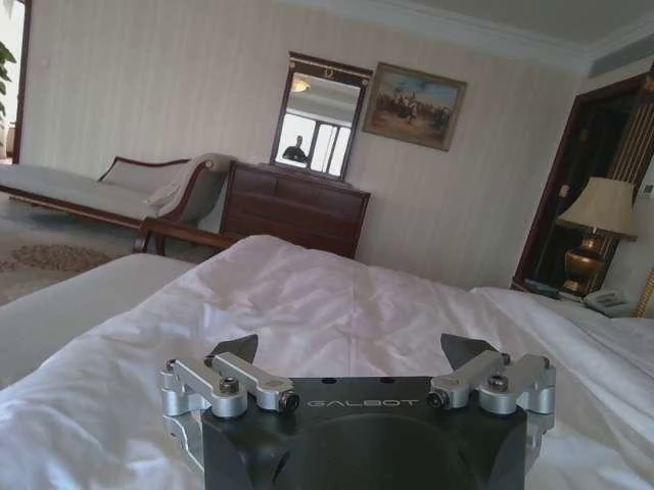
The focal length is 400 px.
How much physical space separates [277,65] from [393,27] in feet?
3.42

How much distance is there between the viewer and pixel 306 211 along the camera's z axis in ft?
10.65

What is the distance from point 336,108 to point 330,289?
8.591 feet

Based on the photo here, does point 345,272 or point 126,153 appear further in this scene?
point 126,153

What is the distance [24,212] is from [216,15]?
7.570 ft

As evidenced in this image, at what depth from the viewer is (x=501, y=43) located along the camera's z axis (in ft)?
11.11

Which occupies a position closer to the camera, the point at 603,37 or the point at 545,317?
the point at 545,317

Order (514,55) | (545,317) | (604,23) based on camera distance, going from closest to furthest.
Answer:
1. (545,317)
2. (604,23)
3. (514,55)

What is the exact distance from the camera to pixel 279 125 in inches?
138.52

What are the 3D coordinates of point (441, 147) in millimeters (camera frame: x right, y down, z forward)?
(1000, -918, 3559)

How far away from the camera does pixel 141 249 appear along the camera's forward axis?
1838 millimetres

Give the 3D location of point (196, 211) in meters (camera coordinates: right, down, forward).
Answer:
(-1.067, -0.317, 3.247)

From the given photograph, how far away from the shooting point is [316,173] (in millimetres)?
3614

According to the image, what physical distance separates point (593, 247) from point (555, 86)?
69.64 inches

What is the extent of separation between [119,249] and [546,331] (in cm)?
286.9

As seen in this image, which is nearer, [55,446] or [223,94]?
[55,446]

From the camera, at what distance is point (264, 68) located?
137.01 inches

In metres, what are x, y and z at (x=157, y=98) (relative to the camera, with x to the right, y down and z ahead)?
(-1.517, -1.355, 3.548)

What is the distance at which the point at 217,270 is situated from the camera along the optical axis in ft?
3.80

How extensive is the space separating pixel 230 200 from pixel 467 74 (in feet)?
7.50

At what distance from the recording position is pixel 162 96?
11.630 ft

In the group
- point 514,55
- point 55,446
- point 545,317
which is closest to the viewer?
point 55,446

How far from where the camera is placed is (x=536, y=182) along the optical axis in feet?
11.77
